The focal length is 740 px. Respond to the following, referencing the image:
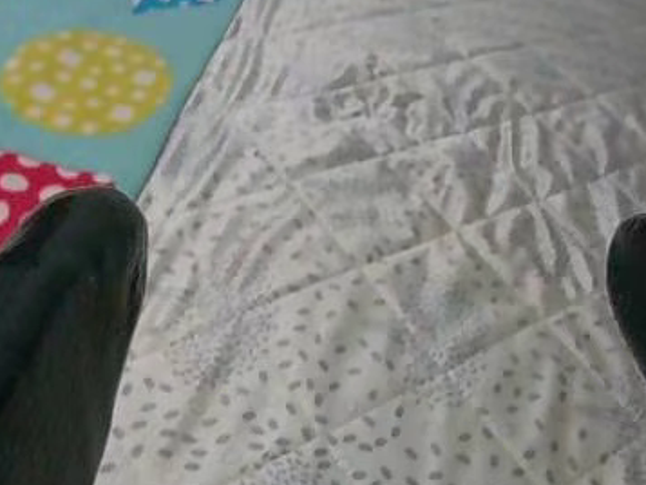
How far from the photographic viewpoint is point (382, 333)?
0.50 meters

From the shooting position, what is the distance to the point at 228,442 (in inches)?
16.88

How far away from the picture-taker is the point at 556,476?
460 millimetres

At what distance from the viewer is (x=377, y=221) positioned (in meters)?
0.57

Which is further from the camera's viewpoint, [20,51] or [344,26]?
[344,26]

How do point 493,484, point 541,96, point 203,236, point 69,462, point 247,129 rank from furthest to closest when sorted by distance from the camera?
point 541,96
point 247,129
point 203,236
point 493,484
point 69,462

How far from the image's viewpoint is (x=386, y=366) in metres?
0.49

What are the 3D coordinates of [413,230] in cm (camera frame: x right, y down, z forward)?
(7.1, -0.9, 57.5)

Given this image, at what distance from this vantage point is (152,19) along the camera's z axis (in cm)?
67.9

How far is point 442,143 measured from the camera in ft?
2.16

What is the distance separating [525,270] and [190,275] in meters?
0.26

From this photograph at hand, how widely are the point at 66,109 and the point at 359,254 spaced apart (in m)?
0.26

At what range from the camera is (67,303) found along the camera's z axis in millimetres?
74

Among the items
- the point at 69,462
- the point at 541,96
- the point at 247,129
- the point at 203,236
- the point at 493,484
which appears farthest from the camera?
the point at 541,96

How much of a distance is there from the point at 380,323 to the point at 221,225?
0.13m

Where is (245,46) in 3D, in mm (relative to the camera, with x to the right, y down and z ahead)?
(-74, -186, 689)

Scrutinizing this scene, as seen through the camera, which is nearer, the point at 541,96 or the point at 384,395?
the point at 384,395

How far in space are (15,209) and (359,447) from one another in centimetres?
27.6

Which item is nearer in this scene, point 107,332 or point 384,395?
point 107,332

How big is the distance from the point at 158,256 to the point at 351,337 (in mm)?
142

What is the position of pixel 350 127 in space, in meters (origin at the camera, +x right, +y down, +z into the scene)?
(0.024, -0.101, 0.644)

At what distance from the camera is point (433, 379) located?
0.49 metres

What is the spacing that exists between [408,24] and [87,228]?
0.75 meters
